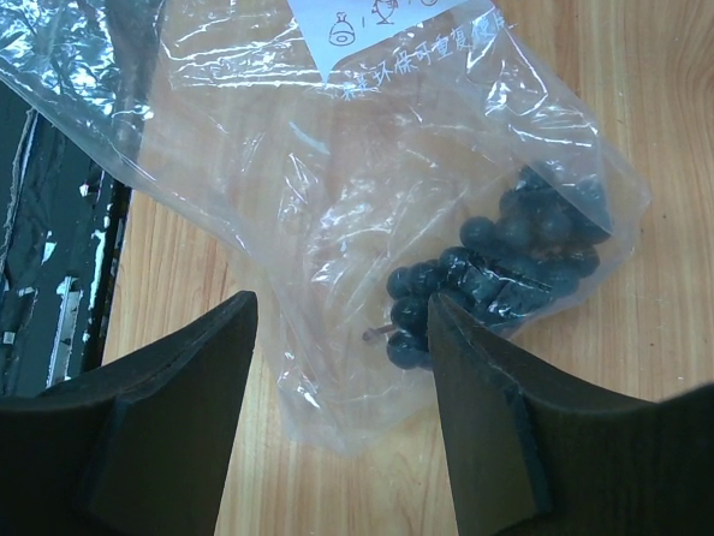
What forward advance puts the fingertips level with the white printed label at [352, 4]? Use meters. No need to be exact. 0.10 meters
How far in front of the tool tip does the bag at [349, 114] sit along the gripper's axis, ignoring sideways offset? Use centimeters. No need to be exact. 17 centimeters
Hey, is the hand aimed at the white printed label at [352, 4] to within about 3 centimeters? Nope
